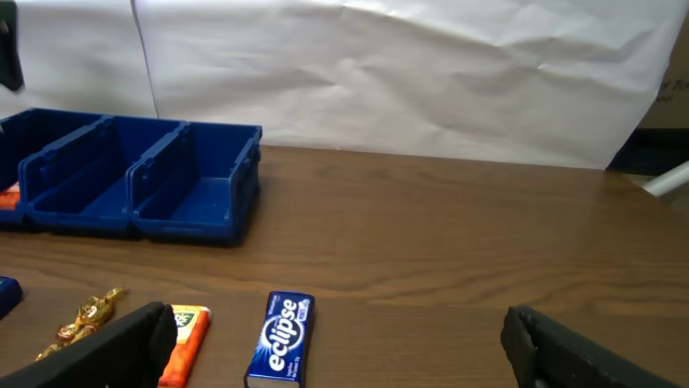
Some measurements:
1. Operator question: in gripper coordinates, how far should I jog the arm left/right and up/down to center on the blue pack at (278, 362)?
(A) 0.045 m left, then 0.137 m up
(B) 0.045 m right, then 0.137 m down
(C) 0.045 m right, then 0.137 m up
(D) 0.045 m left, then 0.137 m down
D
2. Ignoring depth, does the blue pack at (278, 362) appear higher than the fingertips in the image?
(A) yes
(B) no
B
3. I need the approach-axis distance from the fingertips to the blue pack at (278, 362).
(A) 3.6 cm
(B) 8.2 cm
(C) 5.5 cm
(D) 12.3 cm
B
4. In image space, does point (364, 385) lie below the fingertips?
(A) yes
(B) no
A
